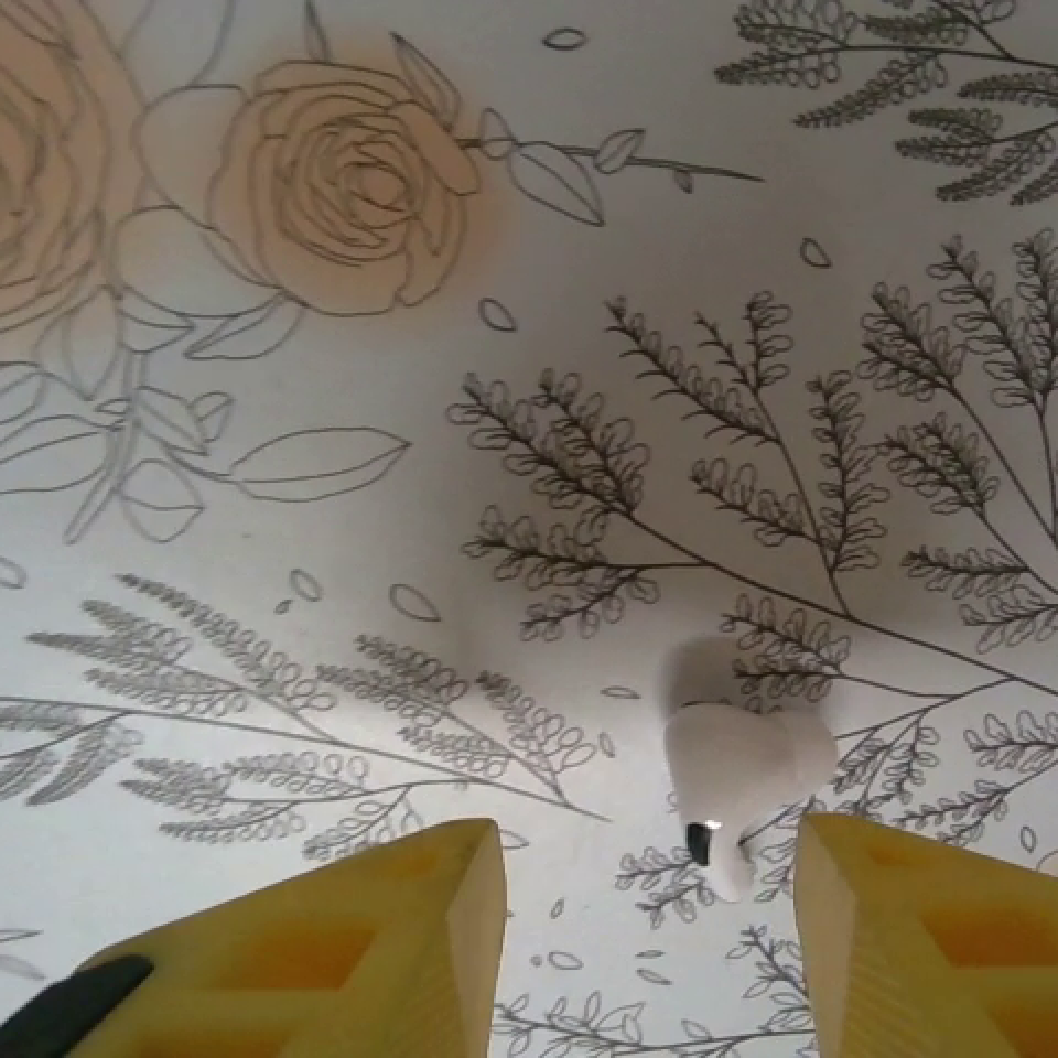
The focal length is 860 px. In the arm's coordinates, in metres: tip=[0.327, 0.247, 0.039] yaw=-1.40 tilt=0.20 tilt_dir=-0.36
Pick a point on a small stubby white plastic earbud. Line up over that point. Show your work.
Small stubby white plastic earbud: pixel (739, 761)
Going straight down, the gripper lands at: (630, 742)
Gap right in the picture ≈ 0.014 m
Gap up in the picture ≈ 0.000 m
Picture right, in the arm's axes = (cos(yaw), sin(yaw)) = (cos(-1.40), sin(-1.40)) = (0.170, -0.985)
Picture up, in the arm's axes = (-sin(yaw), cos(yaw)) = (0.985, 0.170)
Move = gap right * picture right + gap up * picture up = 0.014 * (0.170, -0.985) + 0.000 * (0.985, 0.170) = (0.002, -0.014) m
Target = tip + move = (0.327, 0.247) + (0.002, -0.014) = (0.329, 0.233) m
Distance to move = sqrt(0.002^2 + (-0.014)^2) = 0.014 m
Lined up before moving (within 0.02 m)? 0.014 < 0.02, so yes
